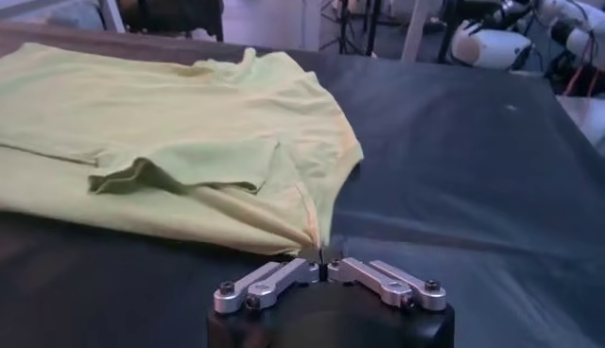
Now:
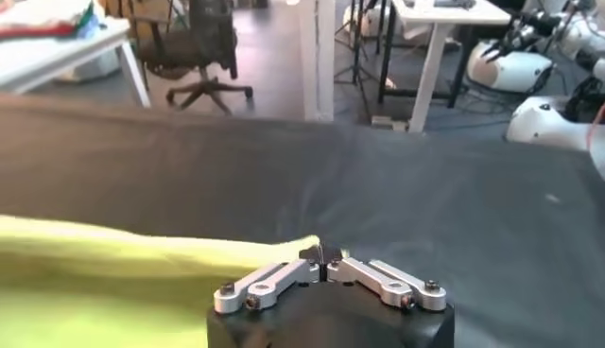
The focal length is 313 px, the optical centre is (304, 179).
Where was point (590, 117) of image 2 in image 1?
[560, 89]
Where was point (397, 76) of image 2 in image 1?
[383, 52]
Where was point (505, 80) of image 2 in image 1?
[486, 58]
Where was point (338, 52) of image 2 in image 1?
[326, 25]
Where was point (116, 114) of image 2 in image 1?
[105, 39]
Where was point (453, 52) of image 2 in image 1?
[438, 32]
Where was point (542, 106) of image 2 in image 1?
hidden
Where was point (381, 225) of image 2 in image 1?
[357, 120]
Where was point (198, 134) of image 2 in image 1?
[188, 55]
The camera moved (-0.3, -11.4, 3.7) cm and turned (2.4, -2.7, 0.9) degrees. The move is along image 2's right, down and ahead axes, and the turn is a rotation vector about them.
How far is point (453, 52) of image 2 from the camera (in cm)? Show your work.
Same point in image 1: (438, 32)
Lens distortion: small
Corrected for the turn = (438, 32) rotated by (-2.4, 2.7, -0.9) degrees = (451, 43)
Shift in y = 43 - 52 = -9 px, too small to triangulate
Depth by eye: about 306.1 cm
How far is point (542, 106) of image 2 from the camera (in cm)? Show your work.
Same point in image 1: hidden, so can't triangulate
Depth by eye: about 159.5 cm
